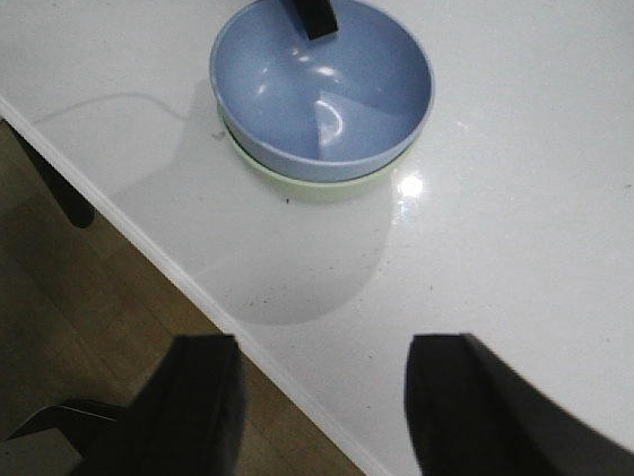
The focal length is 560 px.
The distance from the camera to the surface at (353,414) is 0.327 m.
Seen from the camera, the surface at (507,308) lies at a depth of 0.360 m.
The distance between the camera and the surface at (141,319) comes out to 1.147 m.
